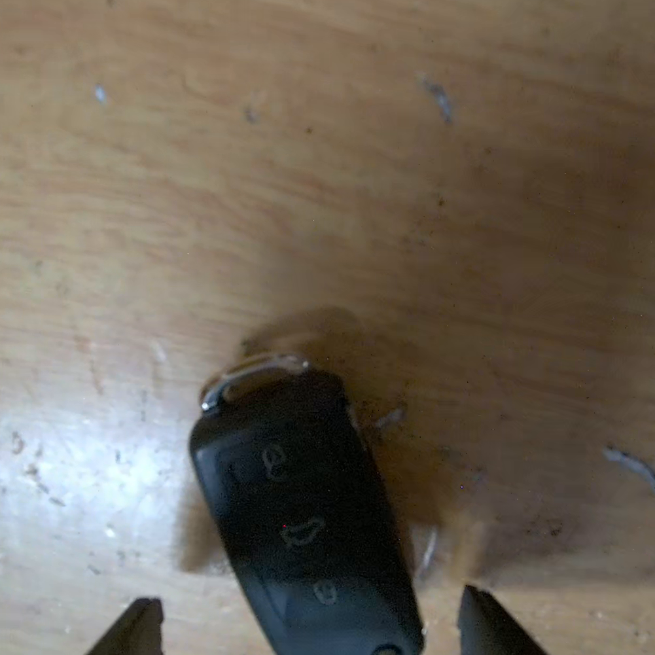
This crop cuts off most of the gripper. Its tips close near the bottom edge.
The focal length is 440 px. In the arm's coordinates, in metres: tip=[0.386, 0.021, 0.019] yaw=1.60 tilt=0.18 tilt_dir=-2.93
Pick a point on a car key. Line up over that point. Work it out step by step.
Car key: at (303, 523)
Where the gripper would land: (302, 619)
Offset right in the image ≈ 0.000 m
Offset up in the image ≈ 0.026 m
Image right, in the arm's axes = (cos(yaw), sin(yaw)) = (cos(1.60), sin(1.60)) = (-0.029, 1.000)
Image up, in the arm's axes = (-sin(yaw), cos(yaw)) = (-1.000, -0.029)
Move = offset right · image right + offset up · image up = 0.000 · (-0.029, 1.000) + 0.026 · (-1.000, -0.029) = (-0.026, -0.001) m
Goal = tip + move = (0.386, 0.021) + (-0.026, -0.001) = (0.360, 0.020) m
Distance to move = √((-0.026)² + (-0.001)²) = 0.026 m
Lined up before the move (within 0.02 m)? 0.026 ≥ 0.02, so no
